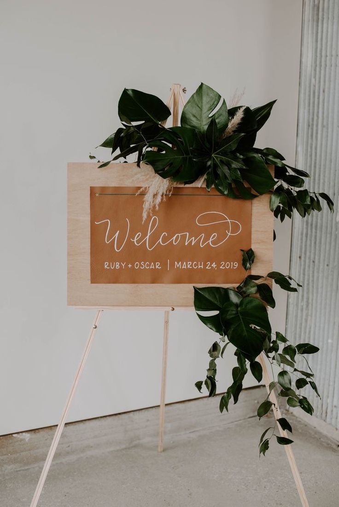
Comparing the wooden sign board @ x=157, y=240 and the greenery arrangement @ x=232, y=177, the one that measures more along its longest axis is the greenery arrangement.
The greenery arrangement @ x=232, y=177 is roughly 2.6 feet across.
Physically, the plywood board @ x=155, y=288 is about 2.4 feet in length.
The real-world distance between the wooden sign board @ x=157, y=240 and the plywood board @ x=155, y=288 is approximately 0.6 feet.
